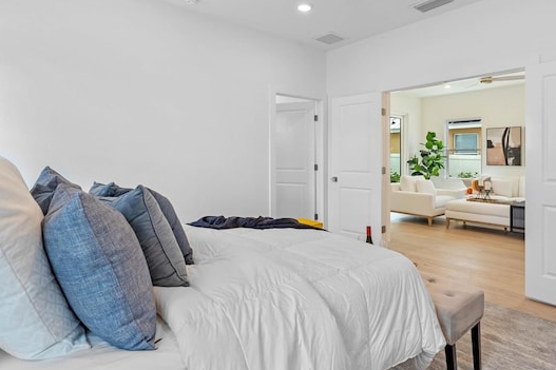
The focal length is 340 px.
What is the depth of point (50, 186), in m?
1.42
